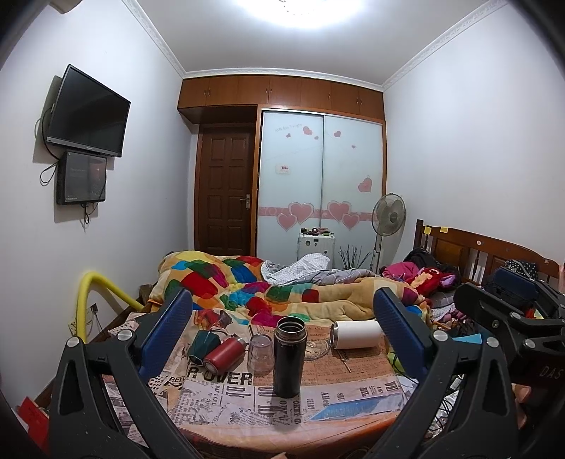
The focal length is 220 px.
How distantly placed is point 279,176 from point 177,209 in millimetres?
1403

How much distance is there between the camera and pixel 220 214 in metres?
3.025

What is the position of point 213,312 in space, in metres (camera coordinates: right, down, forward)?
(-0.262, 0.321, 0.752)

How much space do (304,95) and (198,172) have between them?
70.77 inches

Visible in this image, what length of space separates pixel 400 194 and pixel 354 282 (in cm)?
160.2

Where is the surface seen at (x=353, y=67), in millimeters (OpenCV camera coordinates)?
(810, -1830, 1894)

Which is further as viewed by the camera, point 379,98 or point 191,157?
point 191,157

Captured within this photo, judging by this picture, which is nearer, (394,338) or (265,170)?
(394,338)

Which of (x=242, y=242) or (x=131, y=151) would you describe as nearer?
(x=131, y=151)

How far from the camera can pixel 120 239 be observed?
4.502 ft

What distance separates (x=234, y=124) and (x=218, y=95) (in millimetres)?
692

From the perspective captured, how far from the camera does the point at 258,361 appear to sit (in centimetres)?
46.1

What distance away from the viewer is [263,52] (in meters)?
1.743

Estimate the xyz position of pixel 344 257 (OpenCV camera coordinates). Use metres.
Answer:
(0.735, 0.347, 2.498)

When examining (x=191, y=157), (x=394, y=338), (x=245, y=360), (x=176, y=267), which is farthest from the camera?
(x=191, y=157)

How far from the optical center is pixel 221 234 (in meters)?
3.064

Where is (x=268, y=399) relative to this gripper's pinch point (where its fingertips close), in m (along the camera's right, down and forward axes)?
(-0.031, 0.348, 0.244)

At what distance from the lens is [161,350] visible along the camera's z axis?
8.0cm

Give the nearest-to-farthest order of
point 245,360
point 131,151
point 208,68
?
1. point 245,360
2. point 131,151
3. point 208,68

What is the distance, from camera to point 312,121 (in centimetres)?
231.0

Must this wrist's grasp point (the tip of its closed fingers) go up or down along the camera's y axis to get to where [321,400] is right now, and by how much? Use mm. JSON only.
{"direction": "down", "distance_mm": 353}

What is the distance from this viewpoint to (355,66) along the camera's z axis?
6.112ft

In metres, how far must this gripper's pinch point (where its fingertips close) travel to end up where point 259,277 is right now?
1.201

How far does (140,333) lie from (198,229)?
3188mm

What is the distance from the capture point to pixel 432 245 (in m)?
1.483

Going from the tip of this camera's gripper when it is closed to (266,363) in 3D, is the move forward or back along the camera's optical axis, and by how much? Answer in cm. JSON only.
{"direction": "forward", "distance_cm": 33.2}

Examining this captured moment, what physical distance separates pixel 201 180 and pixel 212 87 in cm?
134.1
